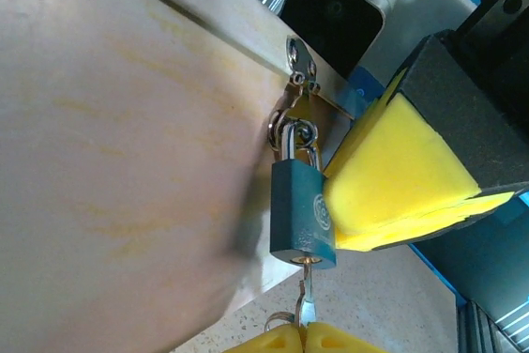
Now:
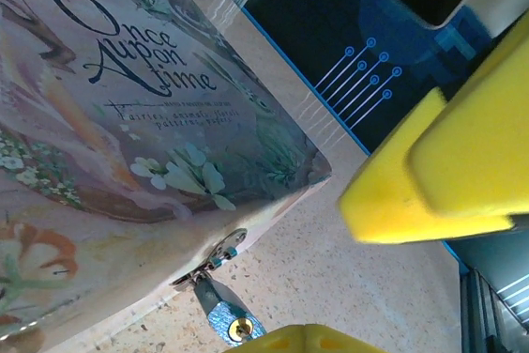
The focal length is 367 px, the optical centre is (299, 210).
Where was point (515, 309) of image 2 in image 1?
[514, 338]
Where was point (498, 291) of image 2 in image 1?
[497, 321]
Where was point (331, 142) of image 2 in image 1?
hidden
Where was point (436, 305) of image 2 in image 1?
[433, 340]
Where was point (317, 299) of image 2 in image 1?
hidden
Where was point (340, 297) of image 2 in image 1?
hidden
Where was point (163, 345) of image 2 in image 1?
out of view
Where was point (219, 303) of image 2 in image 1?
out of view
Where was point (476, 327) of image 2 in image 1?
out of view
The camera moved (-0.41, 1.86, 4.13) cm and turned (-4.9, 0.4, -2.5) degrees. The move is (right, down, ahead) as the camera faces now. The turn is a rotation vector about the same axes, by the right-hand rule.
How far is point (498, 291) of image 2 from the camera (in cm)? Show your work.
In image 1: (497, 321)
Lens distortion: small
Corrected for the turn = (497, 321) rotated by (4.9, -0.4, 2.5) degrees = (485, 295)
Parallax in x = 485 − 498 = -13 px
Pixels from centre = 485 − 299 = 186 px
Depth = (focal length × move right − pixels from centre × move ahead) ÷ parallax = (367 × (-0.41) − 186 × 4.13) ÷ (-13) = (-150.47 − 768.18) ÷ (-13) = -918.65 ÷ (-13) = 70.7 cm
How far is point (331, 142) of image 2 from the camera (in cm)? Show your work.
In image 1: hidden, so can't triangulate
Depth by eye ≈ 56.6 cm
